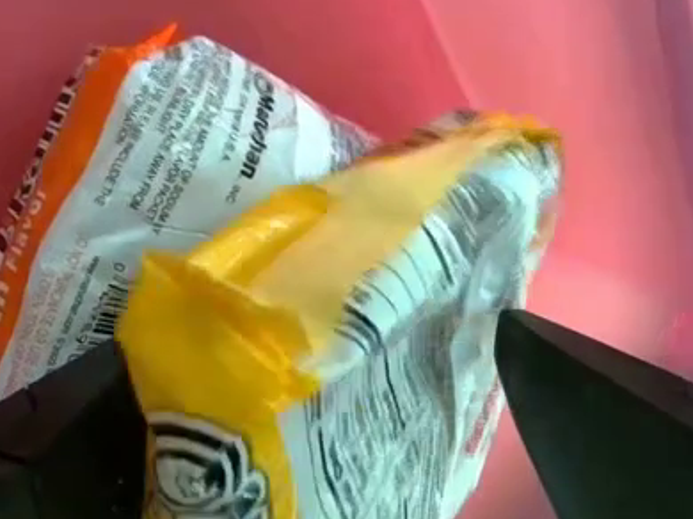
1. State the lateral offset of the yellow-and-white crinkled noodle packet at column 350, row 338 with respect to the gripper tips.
left: 0.3 centimetres
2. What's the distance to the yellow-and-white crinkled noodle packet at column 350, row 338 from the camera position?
7.4 centimetres
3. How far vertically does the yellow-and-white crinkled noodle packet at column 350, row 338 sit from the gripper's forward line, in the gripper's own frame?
up: 1.9 centimetres
